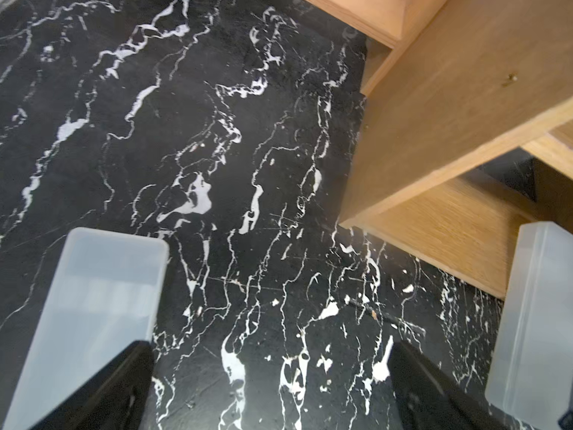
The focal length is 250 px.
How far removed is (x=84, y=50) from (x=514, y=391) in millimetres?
532

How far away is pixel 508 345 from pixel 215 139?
37.4 centimetres

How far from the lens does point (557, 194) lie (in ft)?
1.262

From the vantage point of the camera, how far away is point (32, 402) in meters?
0.143

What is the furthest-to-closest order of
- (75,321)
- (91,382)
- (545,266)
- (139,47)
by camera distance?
(545,266)
(139,47)
(75,321)
(91,382)

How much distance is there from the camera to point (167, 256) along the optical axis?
0.630 ft

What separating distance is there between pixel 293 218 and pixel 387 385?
0.173 meters

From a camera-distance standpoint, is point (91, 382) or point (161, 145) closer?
point (91, 382)

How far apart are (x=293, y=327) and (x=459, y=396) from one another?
0.573 ft

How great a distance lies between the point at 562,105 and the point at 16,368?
33.7cm

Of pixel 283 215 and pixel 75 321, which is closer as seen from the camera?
pixel 75 321

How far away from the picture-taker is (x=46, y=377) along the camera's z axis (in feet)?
0.485

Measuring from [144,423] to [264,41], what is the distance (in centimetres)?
38.9

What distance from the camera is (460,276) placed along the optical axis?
0.296m

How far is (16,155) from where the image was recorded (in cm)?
19.4

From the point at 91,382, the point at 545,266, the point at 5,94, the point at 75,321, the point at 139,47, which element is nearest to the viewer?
the point at 91,382

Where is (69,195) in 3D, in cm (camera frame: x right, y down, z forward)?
(-18.2, -1.5, 19.9)

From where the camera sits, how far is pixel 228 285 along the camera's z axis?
0.729 ft

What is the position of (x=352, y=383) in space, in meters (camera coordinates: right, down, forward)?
(0.060, 0.144, 0.234)

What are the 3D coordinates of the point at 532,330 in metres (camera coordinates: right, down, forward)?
(0.254, 0.112, 0.277)

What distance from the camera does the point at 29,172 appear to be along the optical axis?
7.61 inches

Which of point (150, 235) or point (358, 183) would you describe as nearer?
point (150, 235)

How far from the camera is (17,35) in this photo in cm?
22.1
